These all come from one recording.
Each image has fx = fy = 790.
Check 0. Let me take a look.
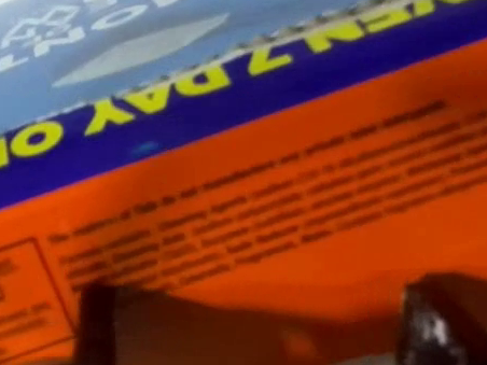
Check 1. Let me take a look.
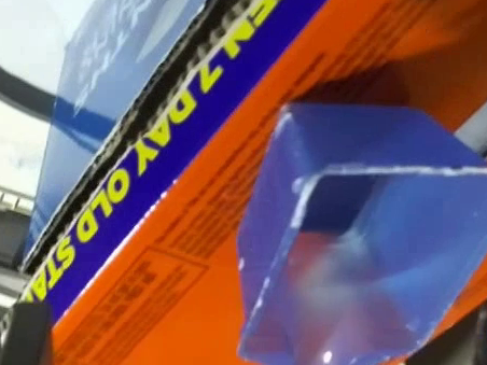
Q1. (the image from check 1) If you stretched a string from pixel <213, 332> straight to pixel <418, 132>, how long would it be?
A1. That's roughly 4.5 in.

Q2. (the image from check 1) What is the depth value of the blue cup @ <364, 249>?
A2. Depth: 10.6 in.

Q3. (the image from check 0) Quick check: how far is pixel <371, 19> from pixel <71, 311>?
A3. That's roughly 3.5 in.

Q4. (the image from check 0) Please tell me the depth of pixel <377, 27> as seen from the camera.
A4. It's about 6.7 in away.

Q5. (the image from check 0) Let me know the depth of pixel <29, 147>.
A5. 6.5 in, roughly.

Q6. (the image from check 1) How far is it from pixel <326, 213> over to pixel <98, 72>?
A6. 6.4 in or so.

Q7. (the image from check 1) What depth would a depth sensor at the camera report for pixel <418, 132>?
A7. I'd estimate 9.0 in.

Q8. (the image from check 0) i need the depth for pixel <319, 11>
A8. Around 7.9 in.

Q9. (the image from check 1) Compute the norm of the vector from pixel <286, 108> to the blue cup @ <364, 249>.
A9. 2.5 in

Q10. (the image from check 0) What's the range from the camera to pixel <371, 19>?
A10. The depth is 6.9 in.

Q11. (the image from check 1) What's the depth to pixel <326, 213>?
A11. Pixel <326, 213> sits about 10.6 in away.

